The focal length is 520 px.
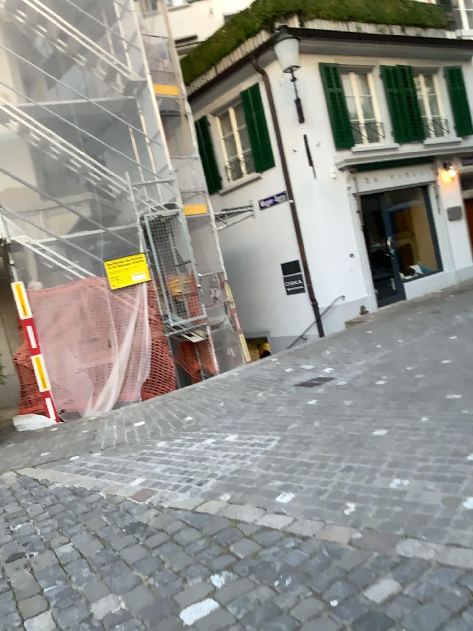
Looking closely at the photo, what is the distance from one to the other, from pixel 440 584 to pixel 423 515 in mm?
549

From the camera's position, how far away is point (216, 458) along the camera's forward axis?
4152 millimetres

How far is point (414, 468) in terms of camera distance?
316 centimetres

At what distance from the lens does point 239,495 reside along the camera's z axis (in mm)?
3373

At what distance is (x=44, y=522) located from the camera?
3.64m

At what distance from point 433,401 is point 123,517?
8.56 ft

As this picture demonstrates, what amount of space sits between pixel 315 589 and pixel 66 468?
321cm

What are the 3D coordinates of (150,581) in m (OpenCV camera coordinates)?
(-0.42, 1.35, 2.58)

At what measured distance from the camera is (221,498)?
339cm

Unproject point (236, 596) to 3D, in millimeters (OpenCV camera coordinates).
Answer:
(5, 1276, 2320)

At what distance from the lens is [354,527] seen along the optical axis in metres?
2.67

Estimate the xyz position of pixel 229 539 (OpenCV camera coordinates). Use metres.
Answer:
(-0.03, 1.25, 2.84)

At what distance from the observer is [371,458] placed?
3451mm

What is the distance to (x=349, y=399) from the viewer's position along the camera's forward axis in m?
4.91

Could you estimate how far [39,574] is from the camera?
288cm
